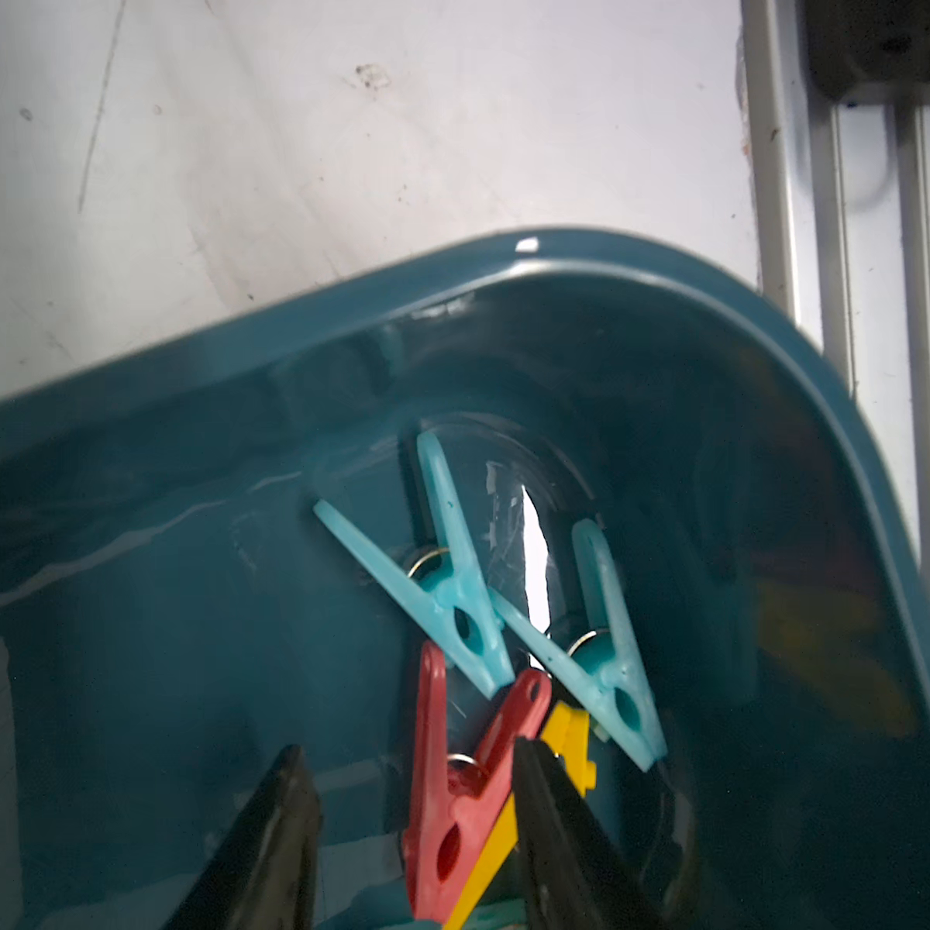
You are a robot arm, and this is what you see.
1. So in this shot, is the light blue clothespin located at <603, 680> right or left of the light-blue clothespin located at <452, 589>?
Right
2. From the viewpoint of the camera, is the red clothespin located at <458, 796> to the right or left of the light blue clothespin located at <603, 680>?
Left
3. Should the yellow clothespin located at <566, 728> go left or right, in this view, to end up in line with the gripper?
Left
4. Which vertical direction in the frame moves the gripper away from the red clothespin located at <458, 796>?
Up
